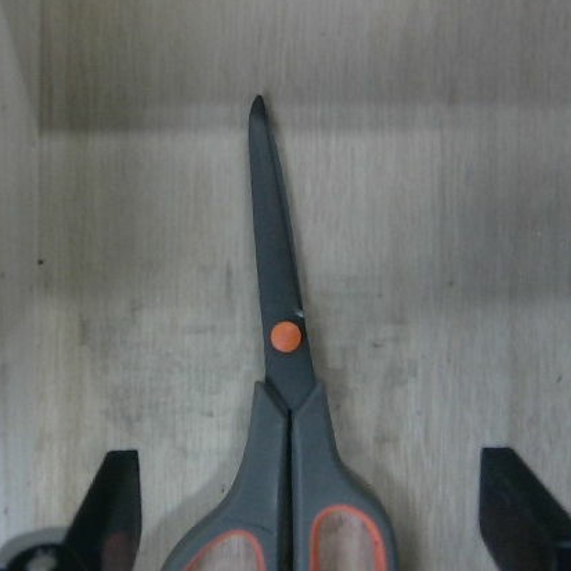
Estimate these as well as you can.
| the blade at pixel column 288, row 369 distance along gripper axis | 5.0 centimeters |
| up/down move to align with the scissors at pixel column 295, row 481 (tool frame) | down 2.5 centimeters |
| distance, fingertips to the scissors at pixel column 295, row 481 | 5.0 centimeters |
